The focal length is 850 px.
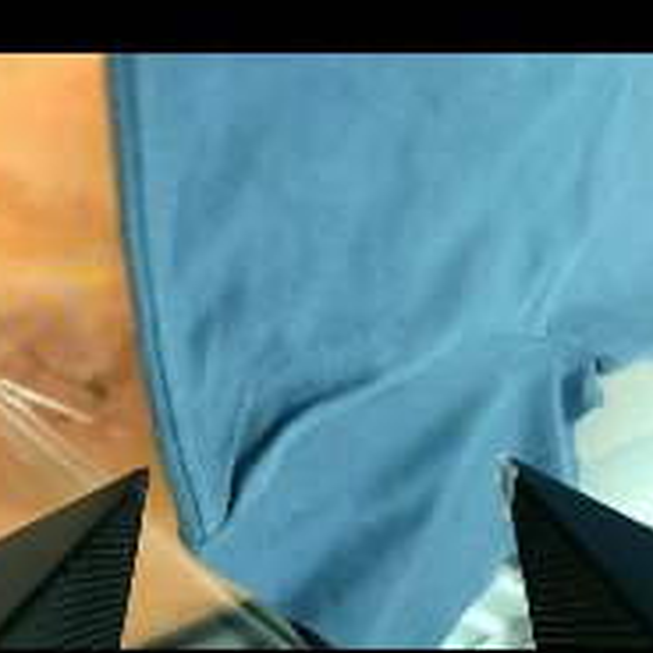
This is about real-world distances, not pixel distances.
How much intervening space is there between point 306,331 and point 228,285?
0.041 m

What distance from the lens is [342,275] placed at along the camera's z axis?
0.283 m

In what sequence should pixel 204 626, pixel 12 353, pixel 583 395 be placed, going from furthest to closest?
pixel 583 395, pixel 204 626, pixel 12 353

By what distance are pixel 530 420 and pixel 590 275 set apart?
78mm

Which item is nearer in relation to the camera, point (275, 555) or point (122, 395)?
point (122, 395)

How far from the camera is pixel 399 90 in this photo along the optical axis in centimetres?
26.7

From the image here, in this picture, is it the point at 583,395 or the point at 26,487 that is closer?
the point at 26,487

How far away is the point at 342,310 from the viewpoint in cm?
28.9

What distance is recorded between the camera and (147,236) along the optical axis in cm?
21.9

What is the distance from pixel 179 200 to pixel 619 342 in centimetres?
32.9

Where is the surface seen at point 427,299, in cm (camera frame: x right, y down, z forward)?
(3.8, -1.0, 32.2)

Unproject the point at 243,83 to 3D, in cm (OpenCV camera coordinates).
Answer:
(-2.2, -6.3, 22.3)

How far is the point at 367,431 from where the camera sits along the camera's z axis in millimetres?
341

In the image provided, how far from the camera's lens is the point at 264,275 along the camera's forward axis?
25.7 cm

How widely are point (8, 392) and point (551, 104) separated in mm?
231

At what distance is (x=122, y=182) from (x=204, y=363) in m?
0.065

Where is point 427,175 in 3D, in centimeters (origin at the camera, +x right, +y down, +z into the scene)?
(3.5, -5.2, 29.5)

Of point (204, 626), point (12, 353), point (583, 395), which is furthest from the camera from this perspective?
point (583, 395)

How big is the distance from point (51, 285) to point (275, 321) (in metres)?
0.079

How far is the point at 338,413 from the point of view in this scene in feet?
1.021

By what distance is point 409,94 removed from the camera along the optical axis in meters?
0.271

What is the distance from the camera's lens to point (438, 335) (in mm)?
336

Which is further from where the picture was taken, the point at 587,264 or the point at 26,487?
the point at 587,264
